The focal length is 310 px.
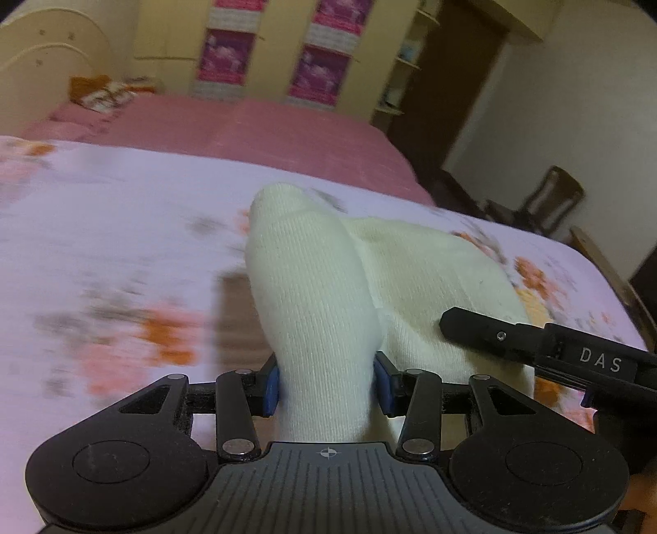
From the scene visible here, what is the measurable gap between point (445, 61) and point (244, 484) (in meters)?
3.283

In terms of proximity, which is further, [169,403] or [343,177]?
[343,177]

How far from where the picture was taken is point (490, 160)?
2570 millimetres

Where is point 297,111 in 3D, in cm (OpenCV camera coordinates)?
(-18.0, -105.3, 161.3)

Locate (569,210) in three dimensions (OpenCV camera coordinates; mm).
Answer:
(1915, -601, 1799)

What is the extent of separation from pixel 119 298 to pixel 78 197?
172 mm

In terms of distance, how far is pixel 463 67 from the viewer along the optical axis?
7.354 feet

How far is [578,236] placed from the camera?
1528 millimetres

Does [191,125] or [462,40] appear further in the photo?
[462,40]

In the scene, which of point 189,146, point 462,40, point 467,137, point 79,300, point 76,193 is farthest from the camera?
point 467,137

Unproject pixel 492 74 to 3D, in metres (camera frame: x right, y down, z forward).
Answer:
(1.745, -2.243, 2.289)

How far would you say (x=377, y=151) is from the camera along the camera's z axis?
4.809 ft

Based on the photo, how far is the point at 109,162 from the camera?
0.316 m

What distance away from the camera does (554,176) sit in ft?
6.161

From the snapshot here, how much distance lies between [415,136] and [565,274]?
2.703m

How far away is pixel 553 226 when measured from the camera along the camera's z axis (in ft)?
6.391

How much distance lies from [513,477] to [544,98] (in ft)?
10.349

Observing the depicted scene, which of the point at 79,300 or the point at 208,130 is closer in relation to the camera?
the point at 79,300

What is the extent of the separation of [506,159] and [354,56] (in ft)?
5.547

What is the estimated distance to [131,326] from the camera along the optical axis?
206 millimetres

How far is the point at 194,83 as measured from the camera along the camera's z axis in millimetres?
1759

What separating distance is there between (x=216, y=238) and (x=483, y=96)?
3437mm

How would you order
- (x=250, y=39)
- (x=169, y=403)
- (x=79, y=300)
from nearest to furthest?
(x=169, y=403)
(x=79, y=300)
(x=250, y=39)
